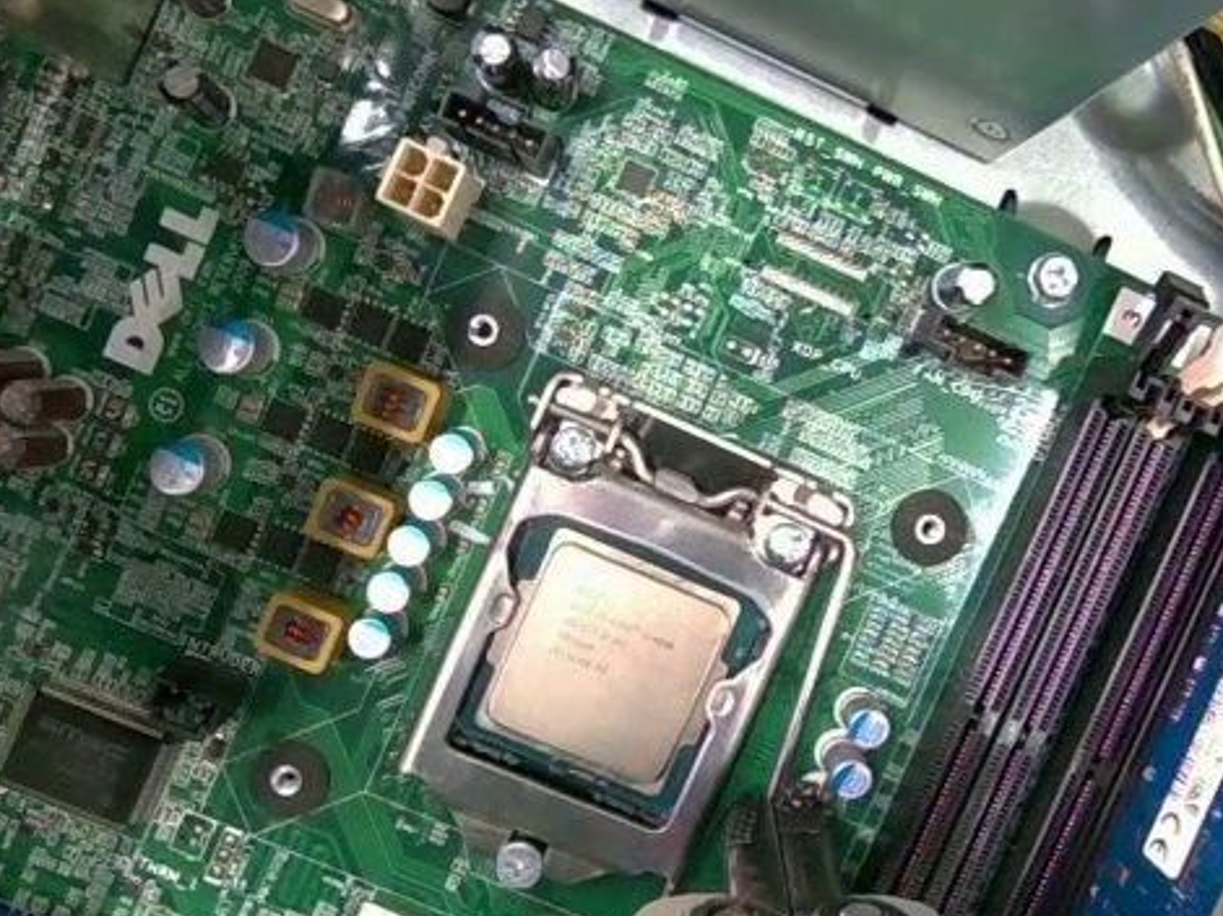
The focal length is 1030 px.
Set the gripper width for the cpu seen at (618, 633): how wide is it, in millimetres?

The cpu seen at (618, 633) is roughly 31 millimetres across.

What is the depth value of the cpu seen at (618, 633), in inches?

In camera coordinates, the cpu seen at (618, 633) has a depth of 6.1 inches.

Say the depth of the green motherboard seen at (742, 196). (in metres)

In this image, the depth of the green motherboard seen at (742, 196) is roughly 0.159 metres.

